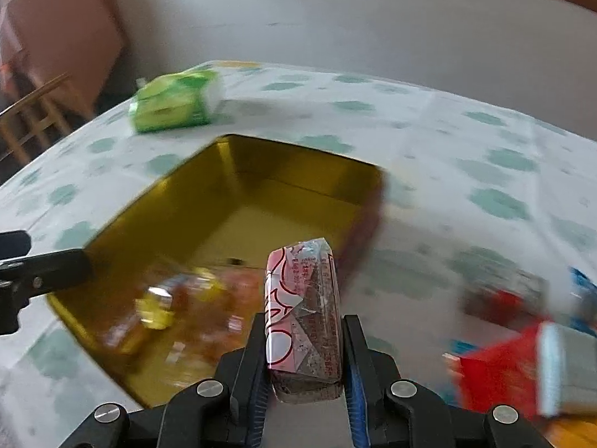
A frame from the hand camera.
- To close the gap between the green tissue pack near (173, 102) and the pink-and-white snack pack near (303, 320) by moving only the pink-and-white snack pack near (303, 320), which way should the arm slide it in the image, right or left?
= left
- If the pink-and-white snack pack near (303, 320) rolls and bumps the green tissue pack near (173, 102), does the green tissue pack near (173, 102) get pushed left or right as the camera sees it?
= left
